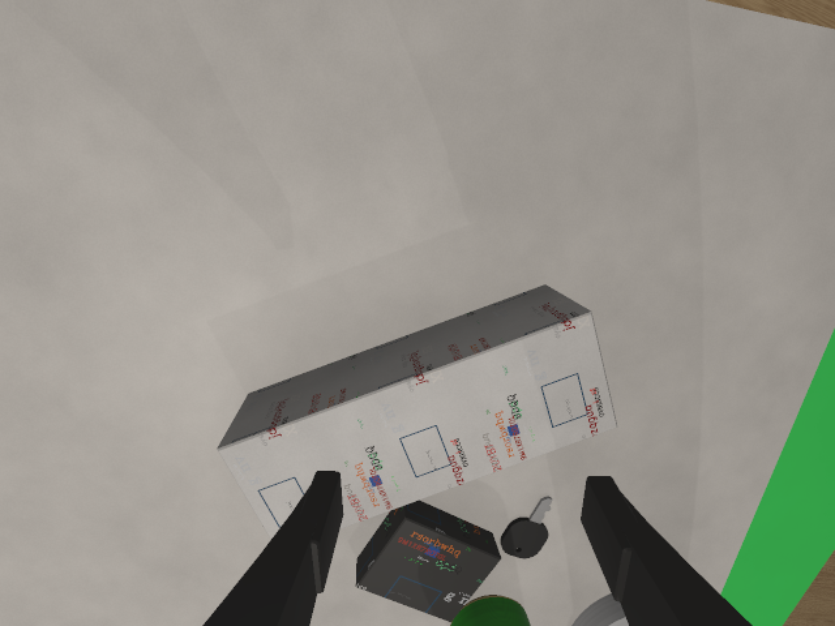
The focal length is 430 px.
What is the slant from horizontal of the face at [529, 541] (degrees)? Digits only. 0
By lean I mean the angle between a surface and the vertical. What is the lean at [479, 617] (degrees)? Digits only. 0
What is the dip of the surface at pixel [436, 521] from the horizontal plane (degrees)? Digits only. 90
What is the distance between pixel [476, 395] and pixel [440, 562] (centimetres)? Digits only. 12
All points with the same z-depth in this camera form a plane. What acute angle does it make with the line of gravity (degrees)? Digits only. 72
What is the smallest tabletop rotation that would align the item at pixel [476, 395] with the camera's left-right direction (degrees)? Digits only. 19
